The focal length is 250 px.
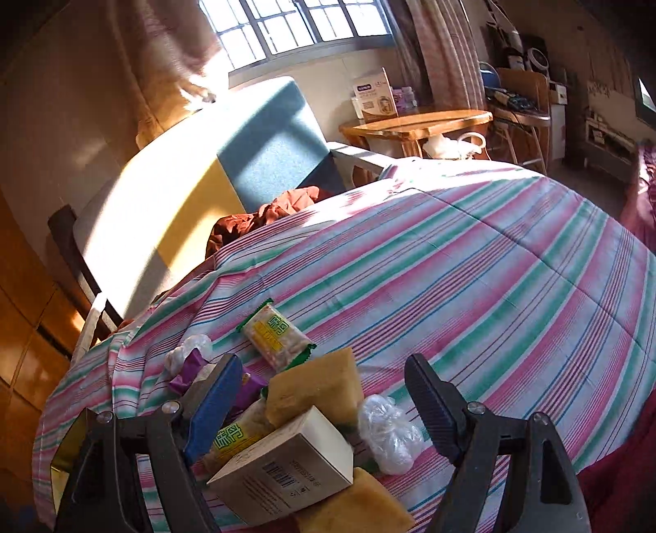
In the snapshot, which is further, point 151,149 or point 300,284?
point 151,149

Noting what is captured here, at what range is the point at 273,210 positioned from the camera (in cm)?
55.2

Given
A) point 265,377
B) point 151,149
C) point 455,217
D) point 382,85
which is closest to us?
point 265,377

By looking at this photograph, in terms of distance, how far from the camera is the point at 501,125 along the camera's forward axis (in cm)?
98.3

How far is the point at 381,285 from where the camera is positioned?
306 millimetres

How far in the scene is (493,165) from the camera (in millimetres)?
427

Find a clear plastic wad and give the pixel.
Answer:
(390, 434)

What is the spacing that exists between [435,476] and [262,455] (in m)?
0.13

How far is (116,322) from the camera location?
0.88m

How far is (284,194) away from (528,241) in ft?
1.97

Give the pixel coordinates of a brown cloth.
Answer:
(262, 221)

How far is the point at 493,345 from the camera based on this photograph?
200 mm

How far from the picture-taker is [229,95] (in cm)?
70.3

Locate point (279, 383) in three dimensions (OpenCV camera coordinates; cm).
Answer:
(-3.7, 8.3, 20.3)

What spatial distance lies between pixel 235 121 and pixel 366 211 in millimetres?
643

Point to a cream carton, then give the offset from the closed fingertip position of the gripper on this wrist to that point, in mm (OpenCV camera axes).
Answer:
(286, 463), offset (-23, 70, -6)

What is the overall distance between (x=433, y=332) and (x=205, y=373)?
0.24 metres

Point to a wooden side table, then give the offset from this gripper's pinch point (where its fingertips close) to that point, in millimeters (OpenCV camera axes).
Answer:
[417, 122], offset (346, -631, 597)

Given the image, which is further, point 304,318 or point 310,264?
point 310,264

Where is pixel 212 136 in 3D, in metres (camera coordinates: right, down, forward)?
(-0.382, -0.523, 0.703)

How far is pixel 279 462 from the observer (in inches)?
4.88
